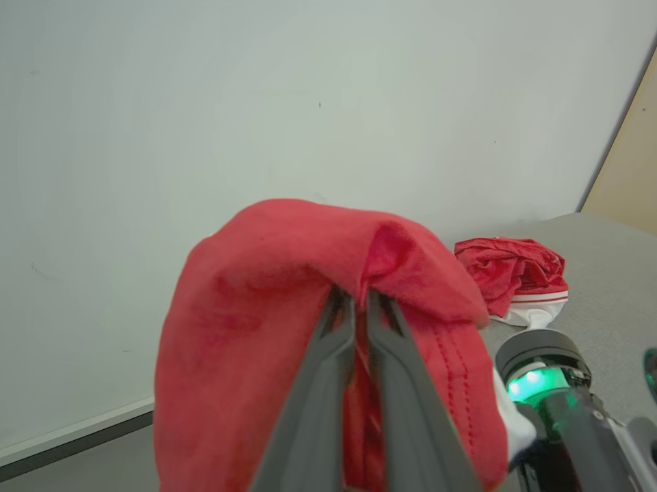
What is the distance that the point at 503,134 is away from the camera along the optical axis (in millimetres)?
888

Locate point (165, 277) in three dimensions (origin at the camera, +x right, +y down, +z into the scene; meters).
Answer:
(-0.260, 0.050, 0.549)

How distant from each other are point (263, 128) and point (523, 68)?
70.7 centimetres

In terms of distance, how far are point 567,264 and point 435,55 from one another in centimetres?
50.4

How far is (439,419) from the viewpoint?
0.187ft

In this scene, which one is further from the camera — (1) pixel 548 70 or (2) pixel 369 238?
(1) pixel 548 70

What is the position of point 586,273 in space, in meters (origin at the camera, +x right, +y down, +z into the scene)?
(0.517, 0.055, 0.625)

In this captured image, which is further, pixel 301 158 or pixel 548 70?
pixel 548 70

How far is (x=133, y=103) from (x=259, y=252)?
0.432m

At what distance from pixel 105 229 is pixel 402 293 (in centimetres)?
49.9

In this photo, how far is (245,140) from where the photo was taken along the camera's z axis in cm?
52.6

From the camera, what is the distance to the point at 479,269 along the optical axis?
482mm

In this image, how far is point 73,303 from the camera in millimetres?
487

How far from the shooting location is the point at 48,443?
0.541 m

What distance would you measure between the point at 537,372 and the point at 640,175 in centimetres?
152.0

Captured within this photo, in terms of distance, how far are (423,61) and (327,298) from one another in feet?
2.255

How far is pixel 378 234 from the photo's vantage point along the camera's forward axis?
94mm

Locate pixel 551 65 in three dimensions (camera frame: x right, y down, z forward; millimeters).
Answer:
(613, -500, 877)

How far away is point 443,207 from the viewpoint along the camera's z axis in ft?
2.910

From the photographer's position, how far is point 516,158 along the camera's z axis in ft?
3.223

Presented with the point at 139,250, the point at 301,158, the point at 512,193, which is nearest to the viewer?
the point at 139,250

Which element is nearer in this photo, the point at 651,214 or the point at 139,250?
the point at 139,250

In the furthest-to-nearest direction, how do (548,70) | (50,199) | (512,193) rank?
(512,193), (548,70), (50,199)
